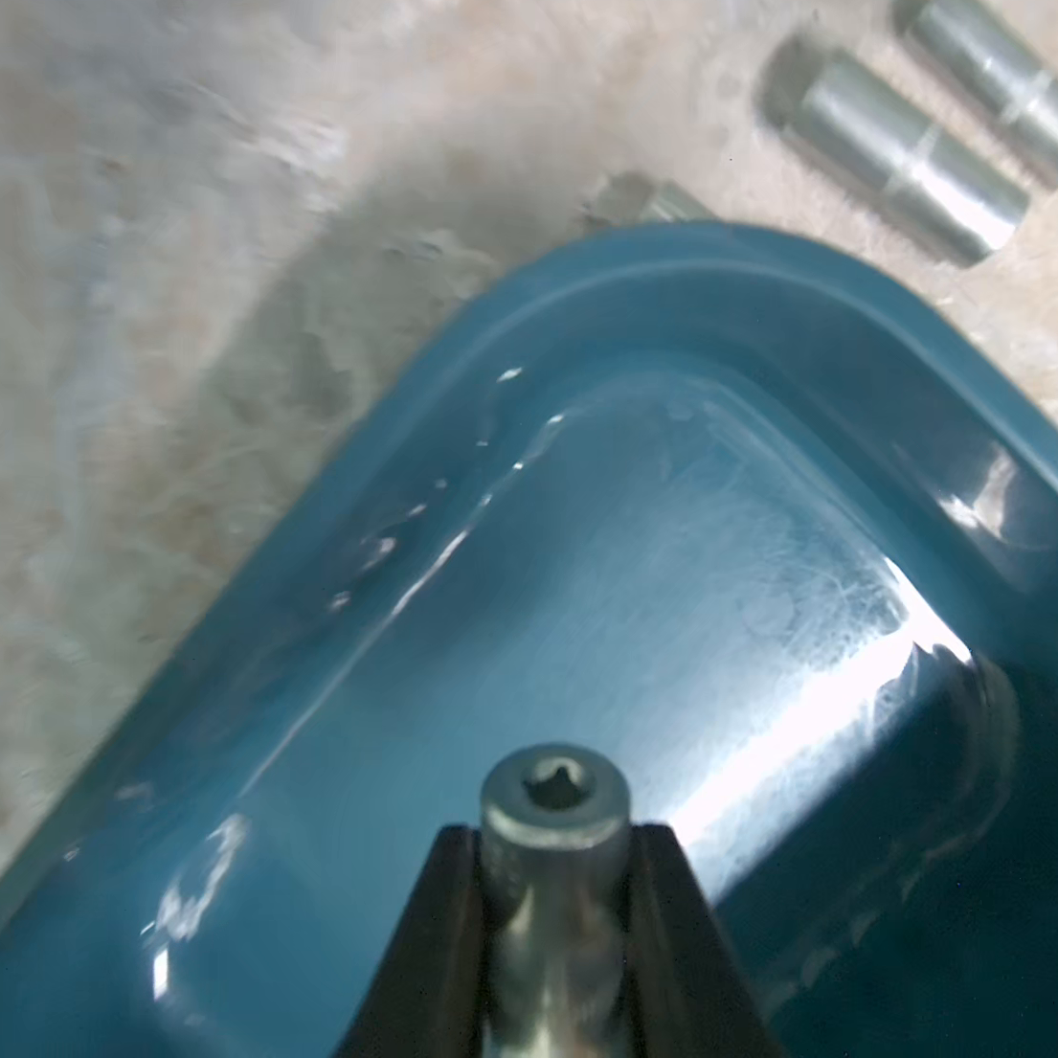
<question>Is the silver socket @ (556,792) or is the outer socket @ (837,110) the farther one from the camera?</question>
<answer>Measured from the camera, the farther of the silver socket @ (556,792) and the outer socket @ (837,110) is the outer socket.</answer>
